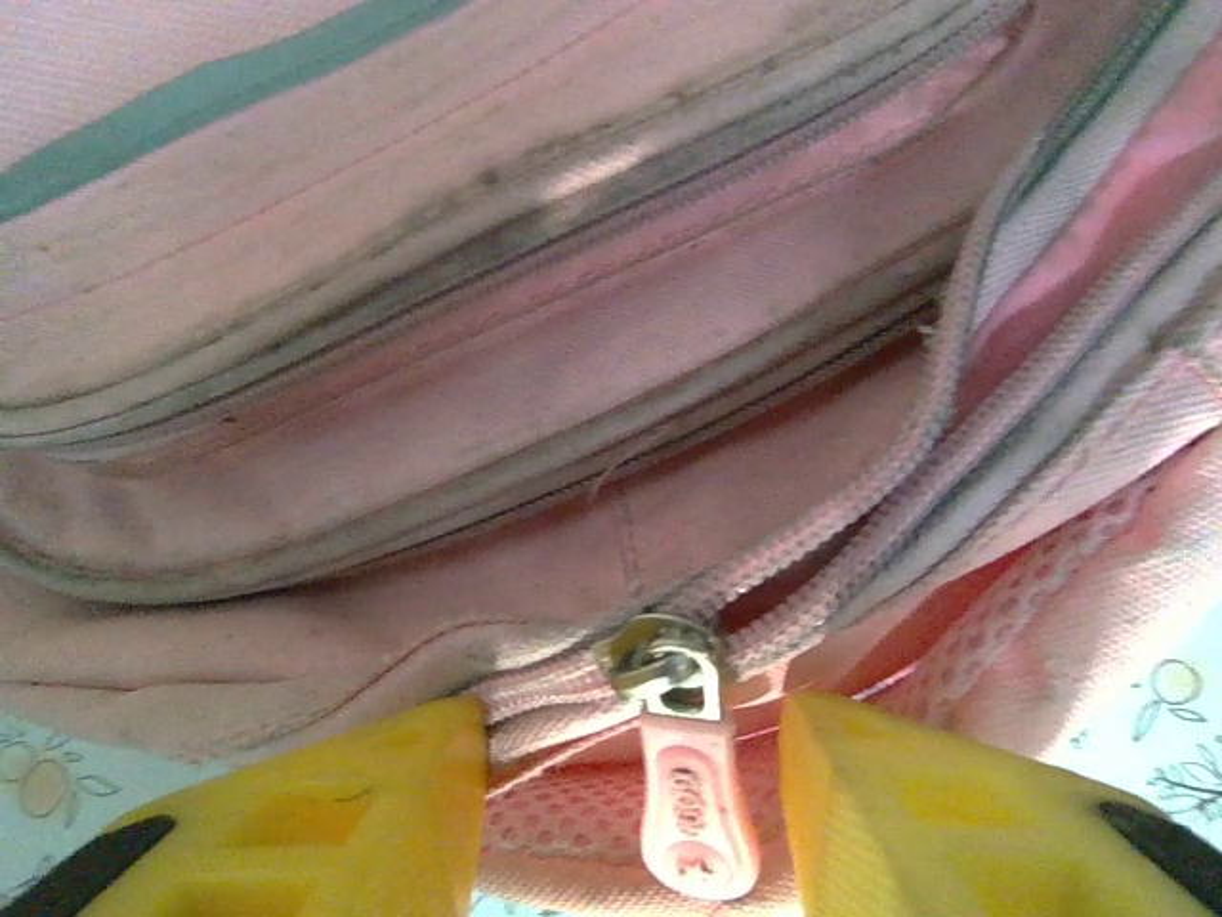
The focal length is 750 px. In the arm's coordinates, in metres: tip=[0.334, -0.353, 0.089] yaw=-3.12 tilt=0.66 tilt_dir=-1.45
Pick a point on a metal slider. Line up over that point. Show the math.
Metal slider: at (667, 671)
Spot straight below the gripper: (631, 731)
Error right in the image: about 0.005 m
Error up in the image: about 0.008 m
Image right, in the arm's axes = (cos(yaw), sin(yaw)) = (cos(-3.12), sin(-3.12)) = (-1.000, -0.022)
Image up, in the arm's axes = (-sin(yaw), cos(yaw)) = (0.022, -1.000)
Move = error right * image right + error up * image up = 0.005 * (-1.000, -0.022) + 0.008 * (0.022, -1.000) = (-0.005, -0.008) m
New position = tip + move = (0.334, -0.353) + (-0.005, -0.008) = (0.329, -0.361) m
Distance to move = sqrt((-0.005)^2 + (-0.008)^2) = 0.009 m
Lined up to begin with (within 0.02 m)? 0.009 < 0.02, so yes
